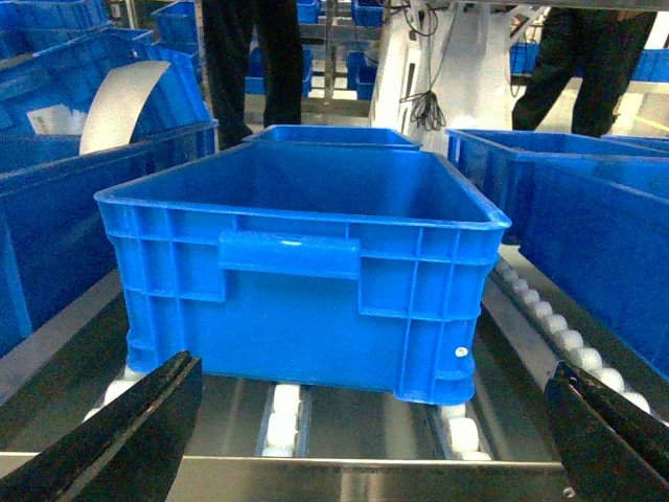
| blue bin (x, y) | column 303, row 277 |
